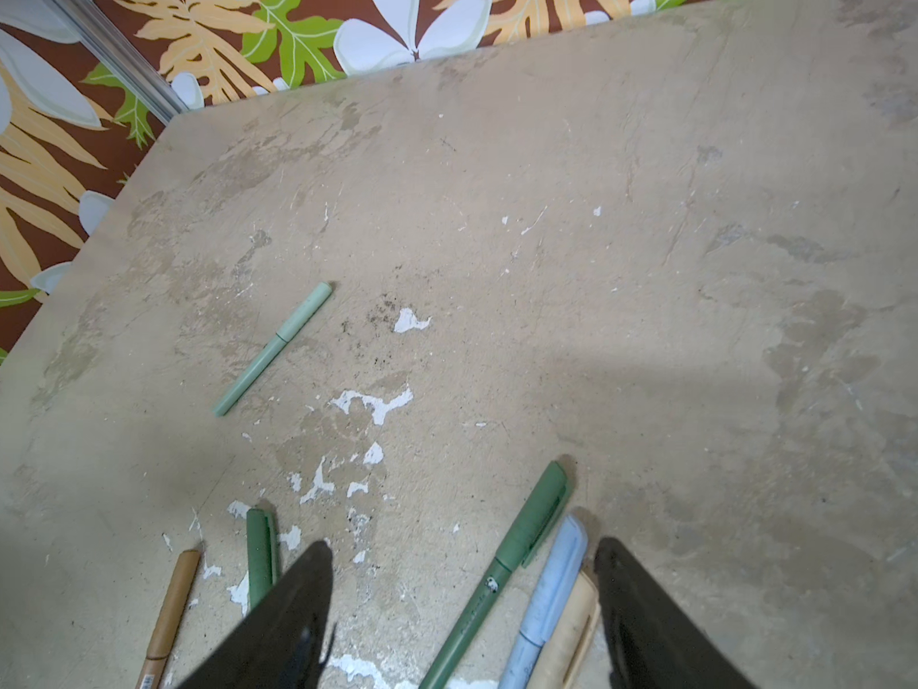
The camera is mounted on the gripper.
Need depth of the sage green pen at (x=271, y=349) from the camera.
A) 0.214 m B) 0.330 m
B
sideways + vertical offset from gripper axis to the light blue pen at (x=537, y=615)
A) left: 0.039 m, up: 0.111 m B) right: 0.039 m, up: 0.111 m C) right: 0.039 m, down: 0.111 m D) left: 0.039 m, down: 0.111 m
C
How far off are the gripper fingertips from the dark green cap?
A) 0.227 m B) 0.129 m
B
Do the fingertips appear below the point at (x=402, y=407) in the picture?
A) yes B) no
A
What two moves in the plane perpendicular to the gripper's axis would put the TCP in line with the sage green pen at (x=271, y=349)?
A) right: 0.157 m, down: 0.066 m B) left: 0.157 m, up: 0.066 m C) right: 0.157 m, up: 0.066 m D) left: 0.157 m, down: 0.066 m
D
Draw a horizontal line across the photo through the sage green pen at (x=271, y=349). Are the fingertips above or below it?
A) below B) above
A
